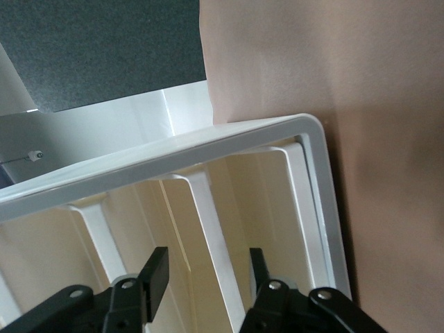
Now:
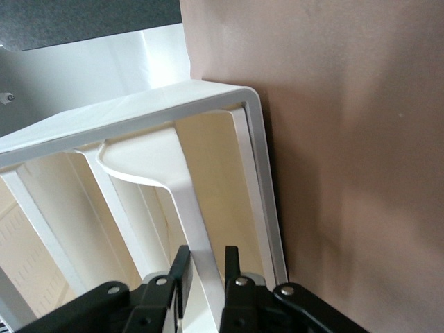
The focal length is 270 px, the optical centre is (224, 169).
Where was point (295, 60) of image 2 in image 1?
[401, 59]
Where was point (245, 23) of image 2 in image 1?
[294, 39]
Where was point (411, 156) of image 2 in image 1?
out of view
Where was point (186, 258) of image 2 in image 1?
on the gripper
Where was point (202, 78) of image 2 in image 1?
[229, 121]
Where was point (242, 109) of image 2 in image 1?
[297, 144]
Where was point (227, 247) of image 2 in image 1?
on the gripper
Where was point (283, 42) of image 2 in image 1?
[370, 41]
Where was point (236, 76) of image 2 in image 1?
[278, 110]
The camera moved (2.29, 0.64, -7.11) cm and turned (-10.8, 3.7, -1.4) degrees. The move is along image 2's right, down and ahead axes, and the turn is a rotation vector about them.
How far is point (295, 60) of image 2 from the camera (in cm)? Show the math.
Same point in image 1: (401, 59)
Lens distortion: small
Without the rotation = (401, 59) rotated by (10.8, -3.7, 1.4) degrees = (396, 5)
Disparity in x = 396 - 295 = 101 px
Pixels from centre = 396 - 224 = 172 px
Depth = (focal length * move right - pixels from centre * move ahead) / disparity = (270 * 2.29 - 172 * (-7.11)) / 101 = (618.3 - (-1222.92)) / 101 = 1841.22 / 101 = 18.2 cm
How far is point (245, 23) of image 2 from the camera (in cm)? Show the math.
Same point in image 1: (294, 39)
Lens distortion: small
Without the rotation = (294, 39) rotated by (10.8, -3.7, 1.4) degrees = (287, -26)
Disparity in y = -26 - 23 = -49 px
Pixels from centre = -26 - 169 = -195 px
Depth = (focal length * move down - pixels from centre * move ahead) / disparity = (270 * 0.64 - (-195) * (-7.11)) / (-49) = (172.8 - 1386.45) / (-49) = -1213.65 / (-49) = 24.8 cm
